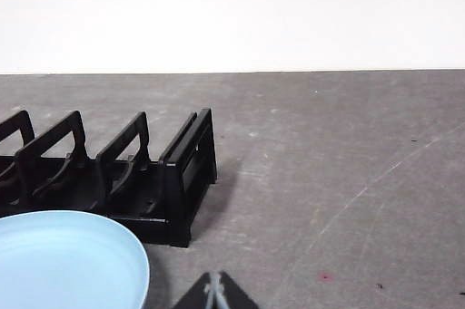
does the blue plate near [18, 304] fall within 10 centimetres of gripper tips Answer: No.
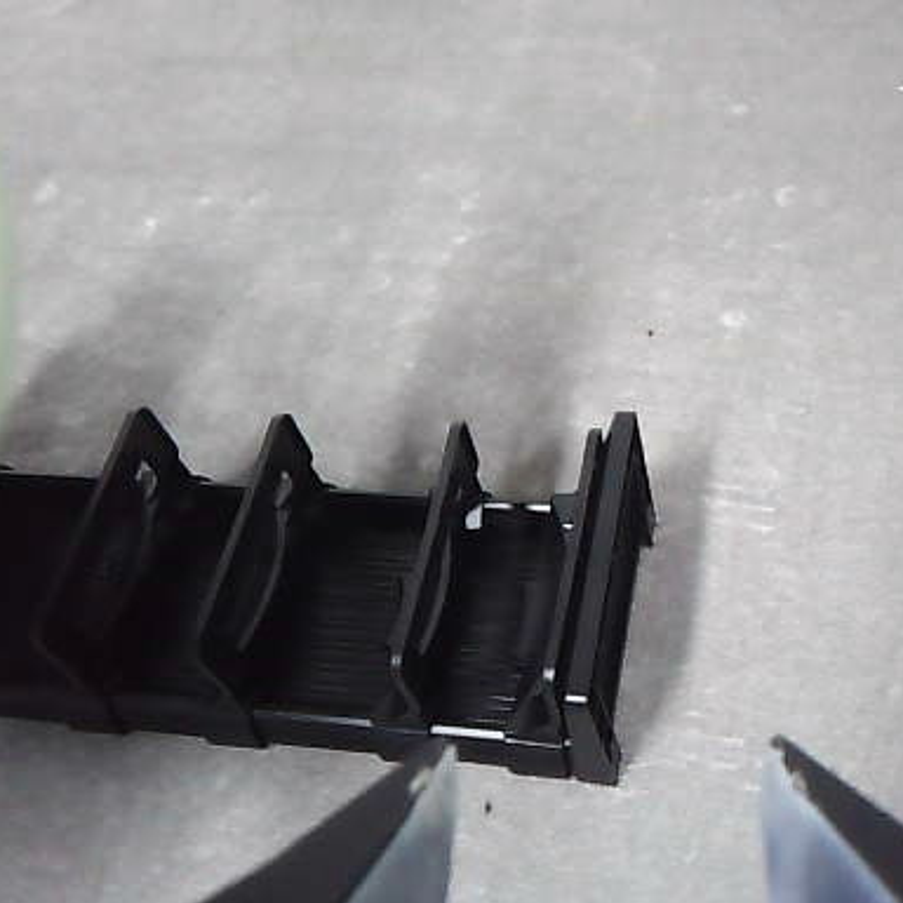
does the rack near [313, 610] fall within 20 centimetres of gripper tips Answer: No.
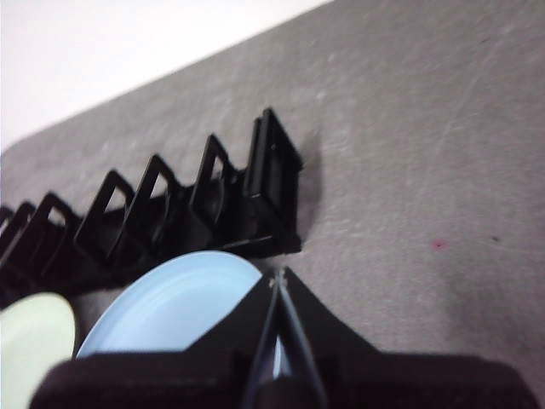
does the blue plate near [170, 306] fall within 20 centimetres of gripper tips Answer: No.
